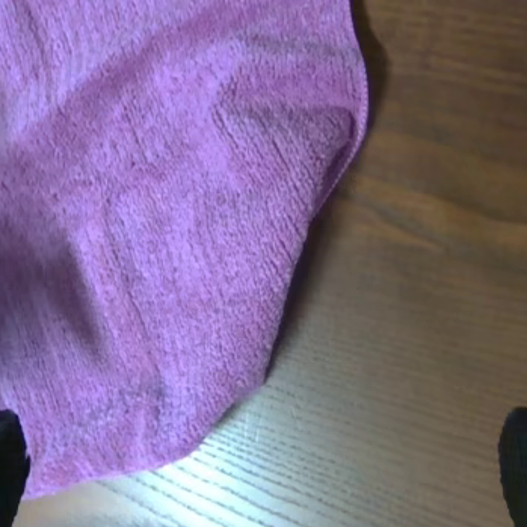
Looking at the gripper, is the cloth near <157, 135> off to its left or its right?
Left.
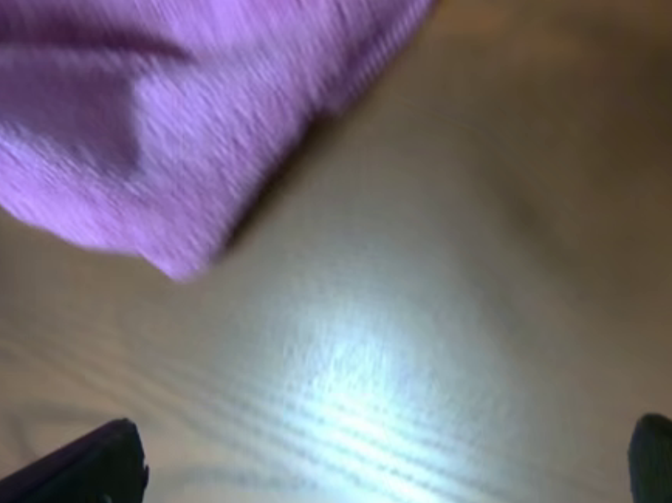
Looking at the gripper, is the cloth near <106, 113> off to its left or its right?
Left.
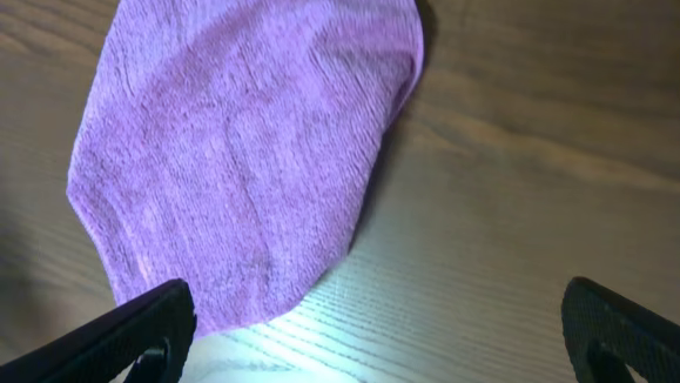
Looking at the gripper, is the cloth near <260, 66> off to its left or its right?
Left.
